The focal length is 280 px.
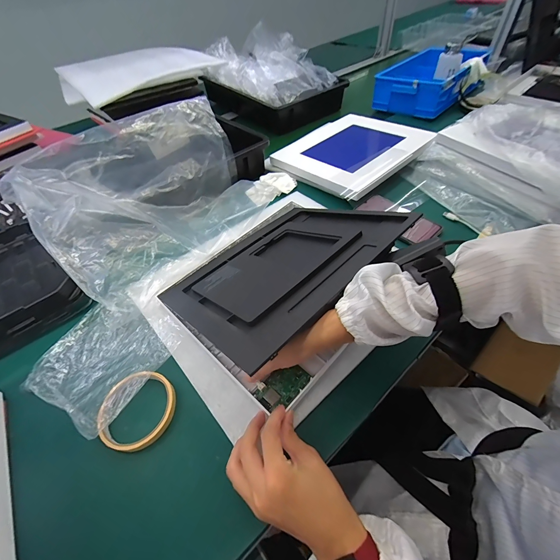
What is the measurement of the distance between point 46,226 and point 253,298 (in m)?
0.33

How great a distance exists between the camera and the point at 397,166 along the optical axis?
636 mm

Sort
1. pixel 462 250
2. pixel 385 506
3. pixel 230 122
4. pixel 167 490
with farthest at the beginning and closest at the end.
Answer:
pixel 230 122
pixel 385 506
pixel 167 490
pixel 462 250

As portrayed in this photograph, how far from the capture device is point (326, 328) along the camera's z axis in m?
0.28

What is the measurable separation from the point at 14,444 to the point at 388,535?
0.41 meters

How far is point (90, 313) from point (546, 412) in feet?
3.61

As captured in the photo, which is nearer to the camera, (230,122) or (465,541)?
(465,541)

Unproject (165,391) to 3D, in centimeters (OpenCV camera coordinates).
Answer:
(-14.3, 13.9, 35.6)

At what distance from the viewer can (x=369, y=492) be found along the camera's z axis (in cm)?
45.2

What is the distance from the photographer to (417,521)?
39.3 centimetres

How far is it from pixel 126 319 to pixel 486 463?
1.767 ft

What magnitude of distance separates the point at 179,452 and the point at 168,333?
0.15 m

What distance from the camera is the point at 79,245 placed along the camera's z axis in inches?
16.34

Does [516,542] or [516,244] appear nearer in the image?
[516,244]

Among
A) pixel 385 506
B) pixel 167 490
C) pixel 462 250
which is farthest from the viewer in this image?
pixel 385 506

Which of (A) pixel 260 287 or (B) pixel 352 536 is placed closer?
(B) pixel 352 536

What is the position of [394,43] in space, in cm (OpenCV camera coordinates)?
(45.2, -93.1, 112.0)

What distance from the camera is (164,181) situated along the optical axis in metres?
0.52

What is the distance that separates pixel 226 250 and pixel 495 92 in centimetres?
86.9

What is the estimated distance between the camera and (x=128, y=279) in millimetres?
421

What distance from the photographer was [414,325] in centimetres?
25.8

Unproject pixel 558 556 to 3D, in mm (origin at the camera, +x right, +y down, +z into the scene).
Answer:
(247, 246, 253)

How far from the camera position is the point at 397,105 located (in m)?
0.77
